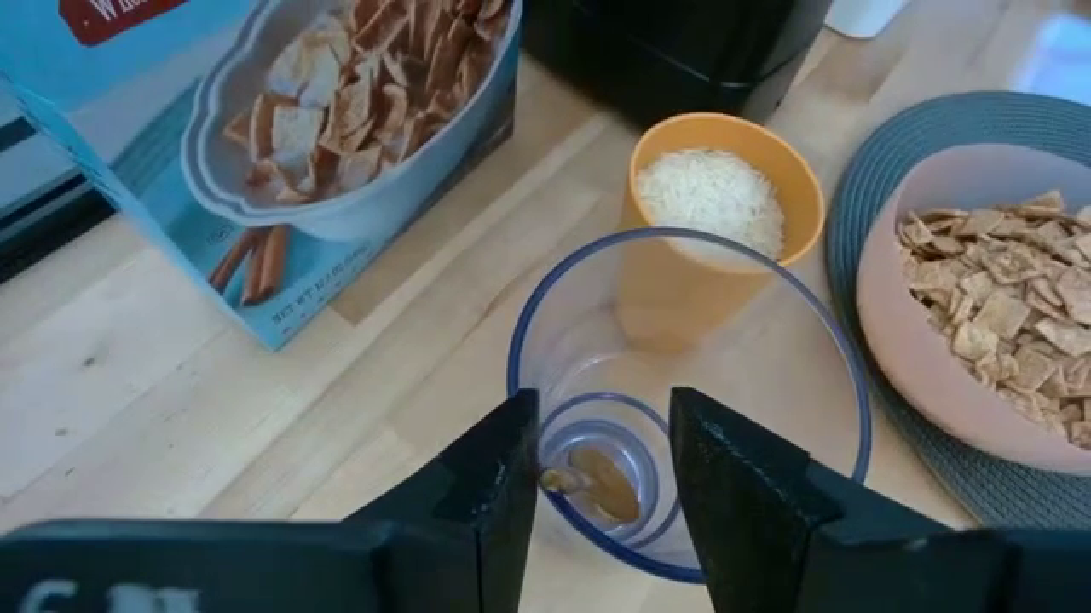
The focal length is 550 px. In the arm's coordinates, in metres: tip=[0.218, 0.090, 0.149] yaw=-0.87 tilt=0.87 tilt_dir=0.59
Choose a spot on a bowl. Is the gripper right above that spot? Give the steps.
Bowl: at (972, 177)
Going straight down, the gripper lands at: (532, 527)
Error right in the image ≈ 0.230 m
Error up in the image ≈ 0.170 m
Image right, in the arm's axes = (cos(yaw), sin(yaw)) = (cos(-0.87), sin(-0.87)) = (0.645, -0.764)
Image up, in the arm's axes = (-sin(yaw), cos(yaw)) = (0.764, 0.645)
Move = error right · image right + error up · image up = 0.230 · (0.645, -0.764) + 0.170 · (0.764, 0.645) = (0.278, -0.066) m
Goal = tip + move = (0.218, 0.090) + (0.278, -0.066) = (0.496, 0.024) m
Distance to move = √(0.278² + (-0.066)²) = 0.286 m
Lined up (within 0.02 m)? 0.286 ≥ 0.02, so no
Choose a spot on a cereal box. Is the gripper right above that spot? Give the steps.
Cereal box: at (270, 121)
Going straight down, the gripper lands at: (532, 527)
Error right in the image ≈ -0.098 m
Error up in the image ≈ 0.105 m
Image right, in the arm's axes = (cos(yaw), sin(yaw)) = (cos(-0.87), sin(-0.87)) = (0.645, -0.764)
Image up, in the arm's axes = (-sin(yaw), cos(yaw)) = (0.764, 0.645)
Move = error right · image right + error up · image up = -0.098 · (0.645, -0.764) + 0.105 · (0.764, 0.645) = (0.017, 0.143) m
Goal = tip + move = (0.218, 0.090) + (0.017, 0.143) = (0.235, 0.233) m
Distance to move = √(0.017² + 0.143²) = 0.144 m
Lined up (within 0.02 m)? 0.144 ≥ 0.02, so no
